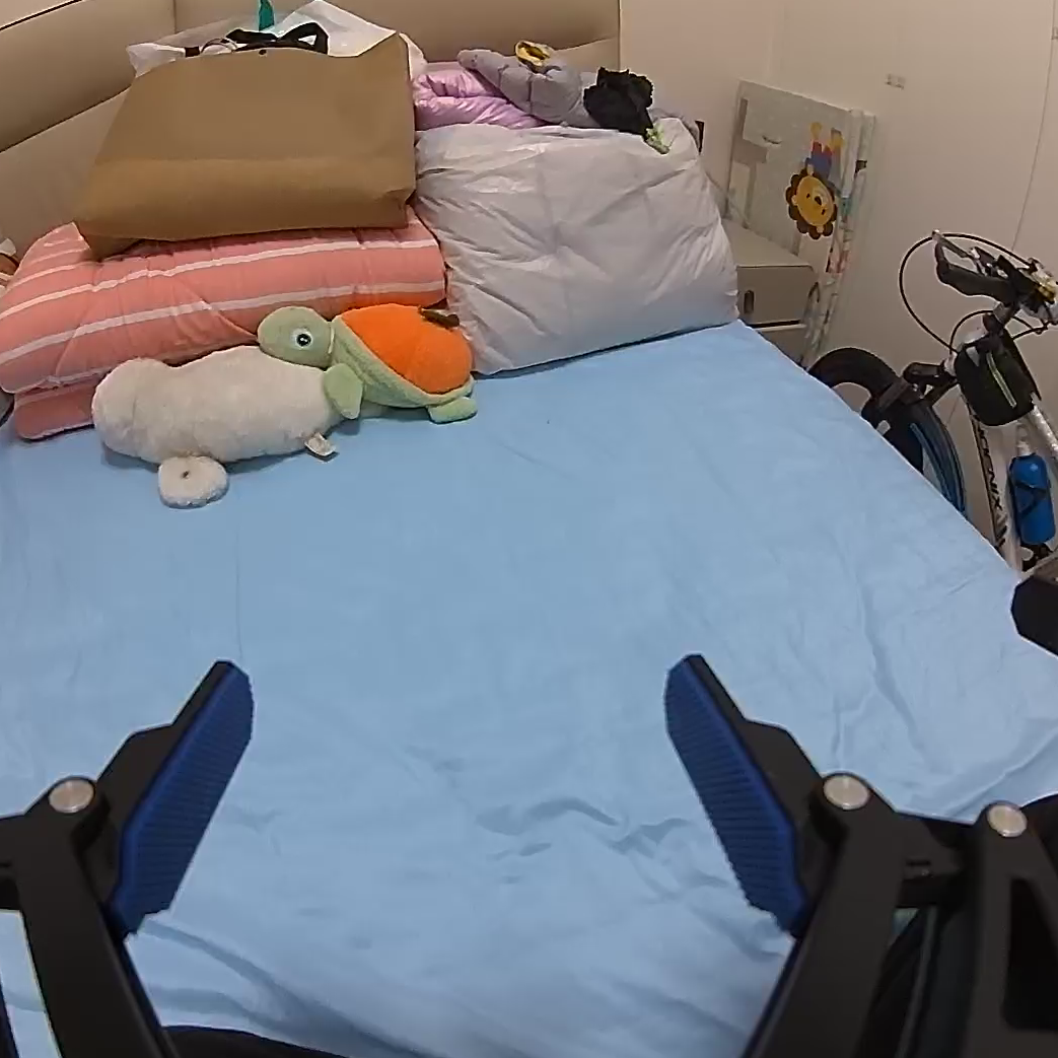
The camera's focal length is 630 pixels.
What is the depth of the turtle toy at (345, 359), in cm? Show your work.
Real size: about 22.3 cm
Edge pixels: (274, 356), (470, 365)
Apparent size = sqrt((470 - 274)^2 + (365 - 356)^2) = 196 px
Depth = focal length * real size / apparent size = 630 * 22.3 / 196 = 71.7 cm
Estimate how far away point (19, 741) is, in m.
0.39
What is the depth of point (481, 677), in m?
0.46
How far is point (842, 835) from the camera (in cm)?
6.6
